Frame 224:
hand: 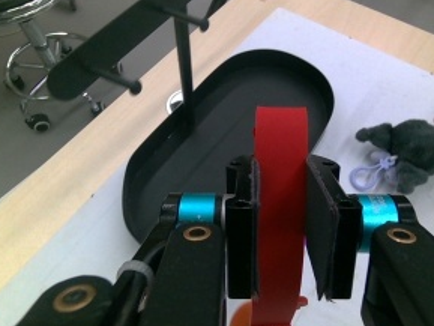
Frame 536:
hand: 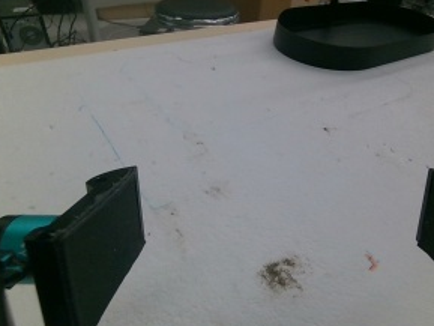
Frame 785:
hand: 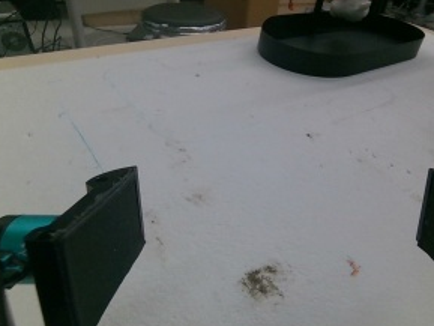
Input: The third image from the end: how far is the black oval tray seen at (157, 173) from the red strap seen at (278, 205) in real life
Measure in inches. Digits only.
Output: 11
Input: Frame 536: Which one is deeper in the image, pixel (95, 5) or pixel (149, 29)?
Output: pixel (149, 29)
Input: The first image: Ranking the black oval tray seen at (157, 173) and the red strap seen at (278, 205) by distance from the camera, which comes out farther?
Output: black oval tray
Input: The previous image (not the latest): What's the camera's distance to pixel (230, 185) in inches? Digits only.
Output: 9
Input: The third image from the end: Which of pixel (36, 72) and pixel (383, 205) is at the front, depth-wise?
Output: pixel (383, 205)
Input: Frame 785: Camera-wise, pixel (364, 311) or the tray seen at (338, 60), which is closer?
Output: pixel (364, 311)
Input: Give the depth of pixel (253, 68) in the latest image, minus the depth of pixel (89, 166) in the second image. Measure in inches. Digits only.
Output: 7
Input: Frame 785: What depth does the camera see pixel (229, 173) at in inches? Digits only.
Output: 10
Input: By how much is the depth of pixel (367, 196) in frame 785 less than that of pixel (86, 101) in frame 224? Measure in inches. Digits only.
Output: 40
